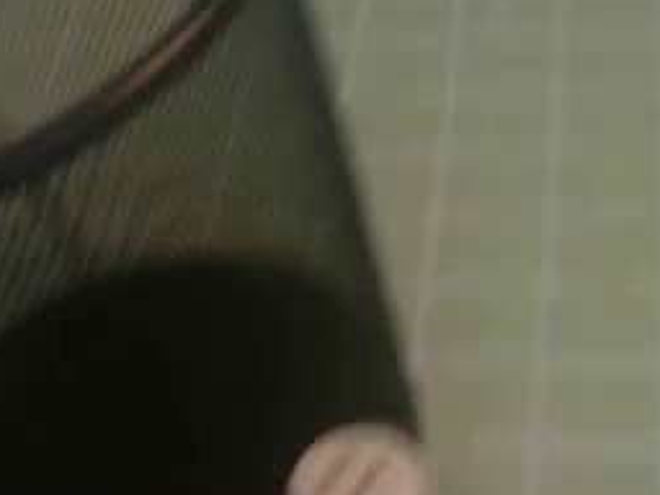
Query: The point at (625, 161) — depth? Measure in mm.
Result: Roughly 591 mm.
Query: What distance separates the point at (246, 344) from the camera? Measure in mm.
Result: Roughly 395 mm.
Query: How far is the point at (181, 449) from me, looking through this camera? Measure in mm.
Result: Roughly 400 mm.
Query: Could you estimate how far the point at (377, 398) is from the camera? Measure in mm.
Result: Roughly 456 mm.
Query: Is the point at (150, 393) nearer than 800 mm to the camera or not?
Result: Yep.
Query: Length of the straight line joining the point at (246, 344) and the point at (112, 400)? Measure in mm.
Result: Roughly 37 mm.
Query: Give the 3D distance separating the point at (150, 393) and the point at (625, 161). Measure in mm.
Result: Roughly 269 mm.
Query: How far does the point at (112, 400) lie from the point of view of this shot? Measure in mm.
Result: Roughly 379 mm.
